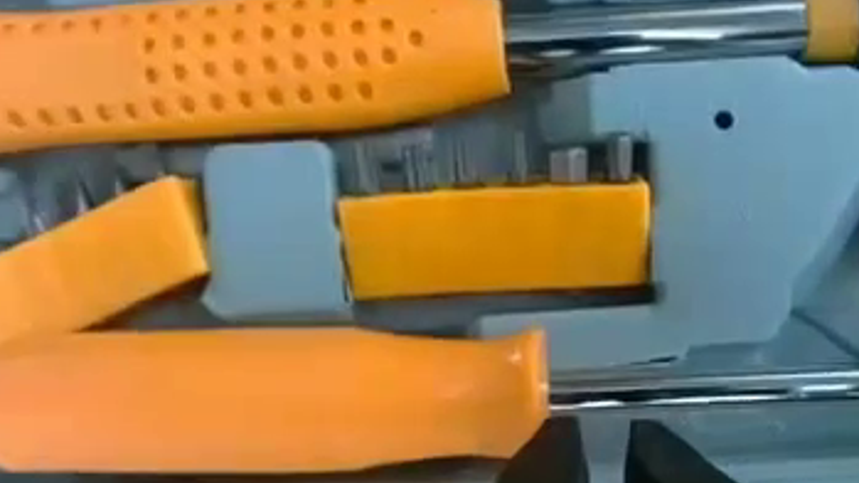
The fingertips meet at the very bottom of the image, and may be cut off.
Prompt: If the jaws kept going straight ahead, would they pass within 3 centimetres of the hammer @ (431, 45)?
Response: No.

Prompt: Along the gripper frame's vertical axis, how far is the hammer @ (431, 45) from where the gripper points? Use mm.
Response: Up by 53 millimetres.

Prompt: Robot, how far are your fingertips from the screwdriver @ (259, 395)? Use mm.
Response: Roughly 57 millimetres.

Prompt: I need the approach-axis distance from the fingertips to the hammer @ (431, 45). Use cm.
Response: Roughly 3.3 centimetres.

